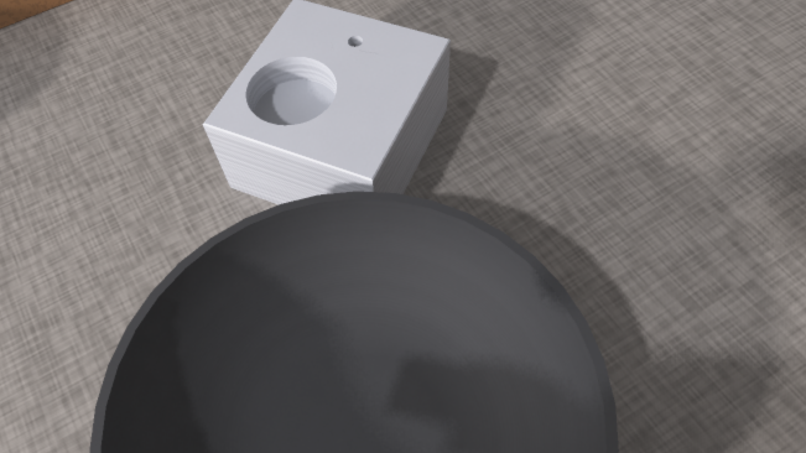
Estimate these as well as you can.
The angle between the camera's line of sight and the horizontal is 57°.
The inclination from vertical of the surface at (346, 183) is 0°.
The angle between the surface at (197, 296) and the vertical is 26°.
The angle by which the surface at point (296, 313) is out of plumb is 61°.
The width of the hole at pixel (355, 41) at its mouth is 6 millimeters.
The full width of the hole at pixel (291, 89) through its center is 32 millimeters.
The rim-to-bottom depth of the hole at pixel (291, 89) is 11 millimeters.
